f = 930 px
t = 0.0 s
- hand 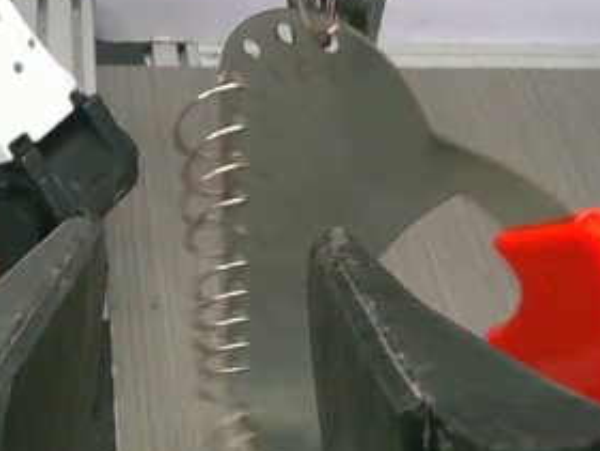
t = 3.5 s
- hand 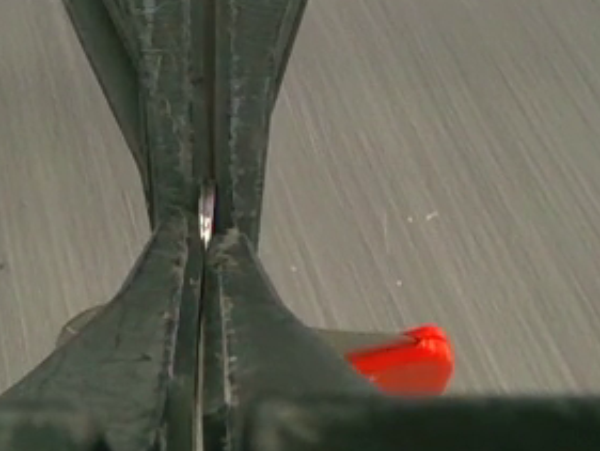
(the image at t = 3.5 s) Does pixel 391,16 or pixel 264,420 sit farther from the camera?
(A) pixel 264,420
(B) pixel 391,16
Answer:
B
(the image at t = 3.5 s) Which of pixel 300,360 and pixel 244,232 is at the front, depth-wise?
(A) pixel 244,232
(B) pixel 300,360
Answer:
B
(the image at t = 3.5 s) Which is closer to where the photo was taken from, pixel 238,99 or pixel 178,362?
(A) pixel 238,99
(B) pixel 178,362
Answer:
B
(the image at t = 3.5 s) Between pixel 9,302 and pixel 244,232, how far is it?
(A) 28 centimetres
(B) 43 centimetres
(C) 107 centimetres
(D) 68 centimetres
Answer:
B
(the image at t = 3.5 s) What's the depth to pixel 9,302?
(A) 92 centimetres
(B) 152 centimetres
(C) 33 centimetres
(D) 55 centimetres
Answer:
D
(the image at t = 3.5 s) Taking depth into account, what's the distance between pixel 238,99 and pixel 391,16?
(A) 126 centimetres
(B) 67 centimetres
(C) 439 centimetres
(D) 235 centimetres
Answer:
B
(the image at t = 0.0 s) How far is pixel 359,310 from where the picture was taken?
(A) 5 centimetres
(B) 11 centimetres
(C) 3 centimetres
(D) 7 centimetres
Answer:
B
